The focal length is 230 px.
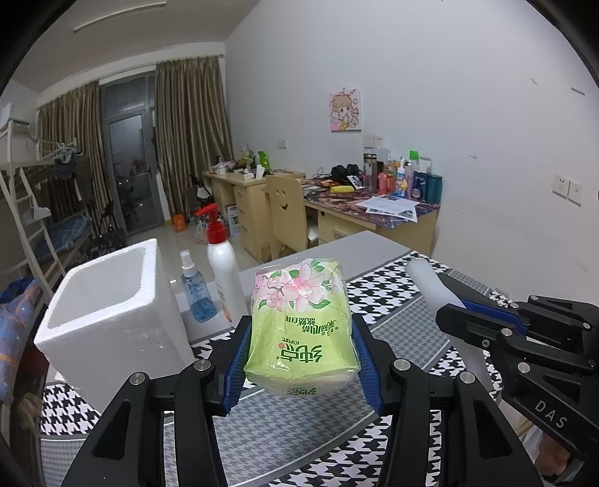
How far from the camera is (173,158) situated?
2889mm

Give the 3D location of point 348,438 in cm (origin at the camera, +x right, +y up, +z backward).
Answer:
(5.2, -19.6, -19.6)

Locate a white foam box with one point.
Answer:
(112, 311)

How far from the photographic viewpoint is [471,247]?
3.153 feet

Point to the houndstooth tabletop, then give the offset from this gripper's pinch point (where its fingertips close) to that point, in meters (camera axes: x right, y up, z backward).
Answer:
[389,296], offset (0.170, -0.034, -0.286)

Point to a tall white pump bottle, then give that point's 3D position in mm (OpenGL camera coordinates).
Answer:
(223,274), at (-108, -18, -307)

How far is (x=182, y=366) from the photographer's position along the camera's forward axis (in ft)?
0.692

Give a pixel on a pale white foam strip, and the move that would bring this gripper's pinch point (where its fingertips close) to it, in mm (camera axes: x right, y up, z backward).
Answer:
(427, 281), offset (83, 21, -5)

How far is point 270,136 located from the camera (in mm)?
2265

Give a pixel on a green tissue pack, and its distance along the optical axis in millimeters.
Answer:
(300,330), 110 millimeters

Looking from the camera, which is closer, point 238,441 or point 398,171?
point 238,441

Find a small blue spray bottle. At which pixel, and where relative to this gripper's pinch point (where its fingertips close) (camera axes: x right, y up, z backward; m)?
[195, 289], offset (-0.175, -0.012, -0.221)

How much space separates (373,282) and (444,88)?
111.7 cm

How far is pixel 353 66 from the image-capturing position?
1109mm

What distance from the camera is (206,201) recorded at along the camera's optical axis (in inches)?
112.37

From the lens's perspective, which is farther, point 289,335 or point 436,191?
point 436,191

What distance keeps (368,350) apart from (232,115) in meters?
3.819

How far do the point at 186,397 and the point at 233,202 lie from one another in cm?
267.0

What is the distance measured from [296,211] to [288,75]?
1554mm

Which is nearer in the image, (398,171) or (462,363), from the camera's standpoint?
(462,363)

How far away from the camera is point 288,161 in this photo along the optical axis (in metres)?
2.129

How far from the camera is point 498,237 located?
81.4cm

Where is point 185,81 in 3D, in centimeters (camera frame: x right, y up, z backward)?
(-180.3, 279.1, -242.8)
